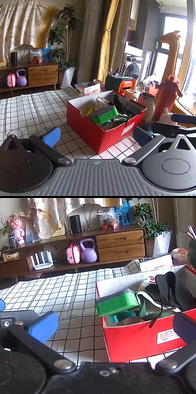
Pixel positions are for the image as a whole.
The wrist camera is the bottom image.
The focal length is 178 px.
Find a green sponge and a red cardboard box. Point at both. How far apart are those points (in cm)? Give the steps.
Green sponge: pixel (116, 303), depth ≈ 29.1 cm
Red cardboard box: pixel (144, 335), depth ≈ 30.2 cm
Offset across the image ≈ 7.9 cm
Depth offset = 30.2 - 29.1 = 1.1 cm
Distance = √(offset across the image² + depth offset²) = √(7.9² + 1.1²) = 8.0 cm
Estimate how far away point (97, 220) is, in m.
2.019
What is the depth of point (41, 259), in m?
1.956
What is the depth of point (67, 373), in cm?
5.6
